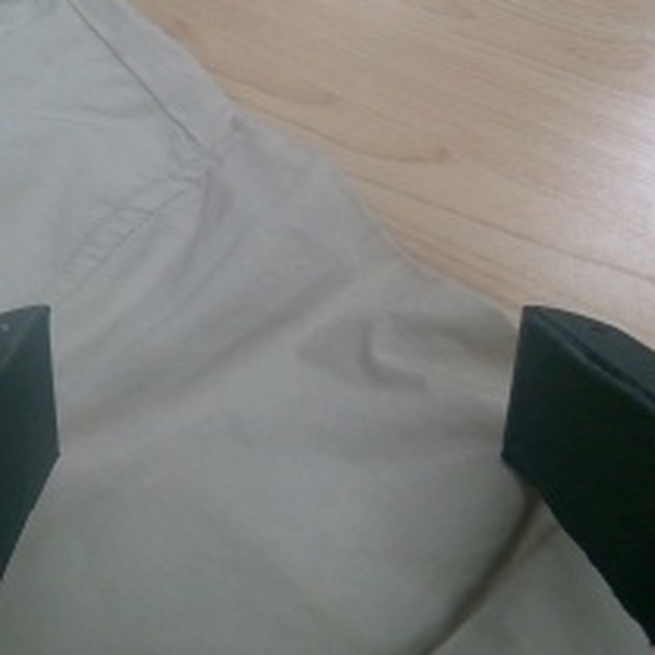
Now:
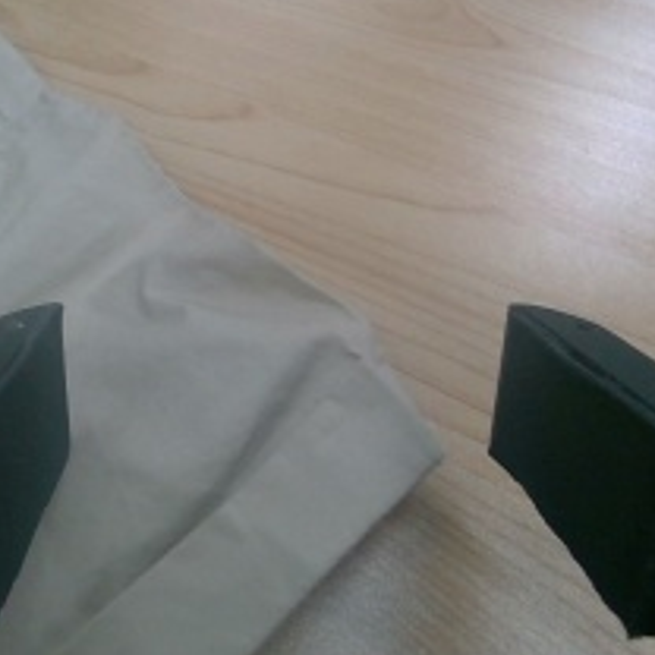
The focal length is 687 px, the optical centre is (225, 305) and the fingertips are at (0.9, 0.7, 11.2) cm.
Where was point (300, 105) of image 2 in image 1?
[498, 153]
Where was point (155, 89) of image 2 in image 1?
[345, 123]
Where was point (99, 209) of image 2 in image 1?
[311, 253]
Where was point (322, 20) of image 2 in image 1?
[515, 61]
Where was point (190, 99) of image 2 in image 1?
[382, 137]
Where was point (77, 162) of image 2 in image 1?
[287, 201]
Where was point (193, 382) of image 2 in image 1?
[440, 460]
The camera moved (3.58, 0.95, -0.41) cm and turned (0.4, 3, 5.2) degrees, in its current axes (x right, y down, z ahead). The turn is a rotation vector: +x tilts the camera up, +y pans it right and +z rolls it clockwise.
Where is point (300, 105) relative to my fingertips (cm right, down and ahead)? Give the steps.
In image 1: (498, 153)
Lens distortion: small
With the camera's turn undone = (498, 153) rotated by (-0.4, -3, -5.2) degrees = (443, 139)
Disparity in x = 443 - 300 = 143 px
Pixels from centre = 443 - 225 = 218 px
Depth = (focal length * move right - pixels from centre * move ahead) / disparity = (687 * 3.58 - 218 * (-0.41)) / 143 = (2459.46 - (-89.38)) / 143 = 2548.84 / 143 = 17.8 cm
Right of the camera = (x - centre x) * depth / focal length = (300 - 225) * 17.8 / 687 = 1.9 cm
Down from the camera = (y - centre y) * depth / focal length = (105 - 305) * 17.8 / 687 = -5.2 cm
Offset = (right, down, depth) - fingertips = (1.9, -5.2, 17.8) - (0.9, 0.7, 11.2) = (1.0, -5.9, 6.6) cm
Is that point where the fingertips would close? no
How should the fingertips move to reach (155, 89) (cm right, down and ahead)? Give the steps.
In image 1: (345, 123)
Lens distortion: small
With the camera's turn undone = (345, 123) rotated by (-0.4, -3, -5.2) degrees = (292, 121)
Disparity in x = 292 - 155 = 137 px
Pixels from centre = 292 - 225 = 67 px
Depth = (focal length * move right - pixels from centre * move ahead) / disparity = (687 * 3.58 - 67 * (-0.41)) / 137 = (2459.46 - (-27.47)) / 137 = 2486.93 / 137 = 18.2 cm
Right of the camera = (x - centre x) * depth / focal length = (155 - 225) * 18.2 / 687 = -1.9 cm
Down from the camera = (y - centre y) * depth / focal length = (89 - 305) * 18.2 / 687 = -5.7 cm
Offset = (right, down, depth) - fingertips = (-1.9, -5.7, 18.2) - (0.9, 0.7, 11.2) = (-2.8, -6.4, 7.0) cm
Is that point where the fingertips would close? no
